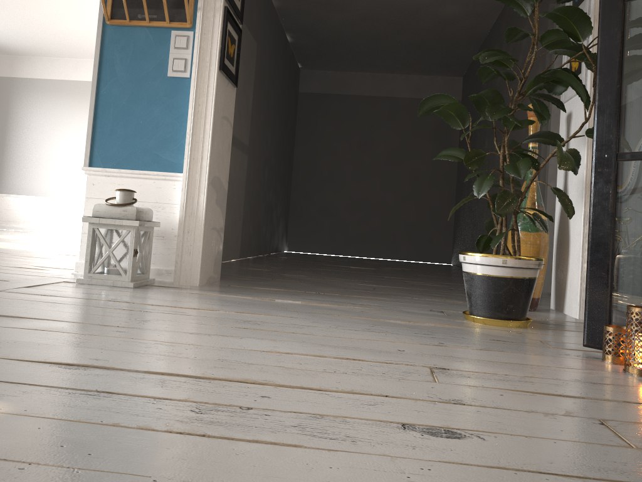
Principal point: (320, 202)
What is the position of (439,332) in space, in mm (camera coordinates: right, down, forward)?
(433, 474, 2034)

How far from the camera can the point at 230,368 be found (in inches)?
50.3

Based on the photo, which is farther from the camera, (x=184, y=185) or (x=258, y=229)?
(x=258, y=229)

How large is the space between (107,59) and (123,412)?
8.51 feet

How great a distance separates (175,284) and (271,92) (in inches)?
168

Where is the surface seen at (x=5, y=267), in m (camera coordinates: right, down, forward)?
(-1.82, 0.37, 3.20)

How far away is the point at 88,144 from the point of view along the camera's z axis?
3.07m

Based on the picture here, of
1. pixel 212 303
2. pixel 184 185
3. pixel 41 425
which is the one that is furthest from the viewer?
pixel 184 185

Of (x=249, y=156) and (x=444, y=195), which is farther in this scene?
(x=444, y=195)

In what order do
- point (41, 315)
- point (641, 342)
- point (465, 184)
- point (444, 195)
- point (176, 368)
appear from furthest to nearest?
point (444, 195) → point (465, 184) → point (41, 315) → point (641, 342) → point (176, 368)

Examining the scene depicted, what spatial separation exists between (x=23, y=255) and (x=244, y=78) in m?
2.55

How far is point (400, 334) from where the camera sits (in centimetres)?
191

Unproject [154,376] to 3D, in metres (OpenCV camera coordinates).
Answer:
(-0.35, 0.37, 1.18)

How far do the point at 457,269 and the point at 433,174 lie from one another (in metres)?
2.13

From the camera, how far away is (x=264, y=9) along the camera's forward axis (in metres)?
6.13

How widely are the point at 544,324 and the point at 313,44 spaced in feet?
20.4

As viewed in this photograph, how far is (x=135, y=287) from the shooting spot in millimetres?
2680

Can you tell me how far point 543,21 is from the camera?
4588mm

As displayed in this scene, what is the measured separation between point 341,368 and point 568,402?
52cm

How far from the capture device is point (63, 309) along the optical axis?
6.35ft

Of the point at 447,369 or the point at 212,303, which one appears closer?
the point at 447,369

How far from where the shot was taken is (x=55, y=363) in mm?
1218

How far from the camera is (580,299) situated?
9.11ft
